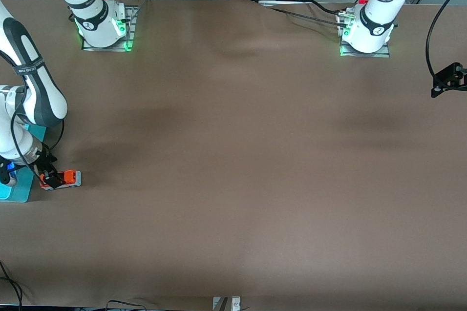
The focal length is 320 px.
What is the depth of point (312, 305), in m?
0.958
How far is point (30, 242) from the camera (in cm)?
101.5
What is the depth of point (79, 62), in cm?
123.4
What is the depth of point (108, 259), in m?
0.998
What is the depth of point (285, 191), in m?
1.070
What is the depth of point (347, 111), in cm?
116.5
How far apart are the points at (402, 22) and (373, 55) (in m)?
0.213
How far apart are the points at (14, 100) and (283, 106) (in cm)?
82.1
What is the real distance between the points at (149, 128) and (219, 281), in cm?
57.9
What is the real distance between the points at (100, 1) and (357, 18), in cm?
92.9
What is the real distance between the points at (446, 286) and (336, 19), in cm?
103.0
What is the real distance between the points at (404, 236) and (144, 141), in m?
0.926
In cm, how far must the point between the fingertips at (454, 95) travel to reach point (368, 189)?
44.4
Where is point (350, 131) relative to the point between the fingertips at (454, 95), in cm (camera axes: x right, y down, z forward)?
-6.2, 3.6, 44.0
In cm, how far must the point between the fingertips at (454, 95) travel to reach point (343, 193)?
46.1
